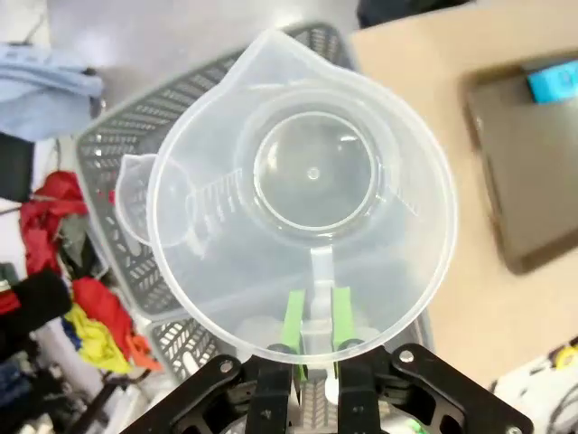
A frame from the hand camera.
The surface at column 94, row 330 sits 1.29 m from the camera.
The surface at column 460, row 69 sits 0.35 m from the camera.
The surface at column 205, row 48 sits 1.25 m from the camera.
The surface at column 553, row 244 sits 0.38 m from the camera.
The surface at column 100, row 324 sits 1.31 m from the camera.
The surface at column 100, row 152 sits 0.33 m from the camera.
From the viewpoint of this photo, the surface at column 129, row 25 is 1.25 m away.
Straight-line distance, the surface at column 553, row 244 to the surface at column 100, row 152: 0.63 m.
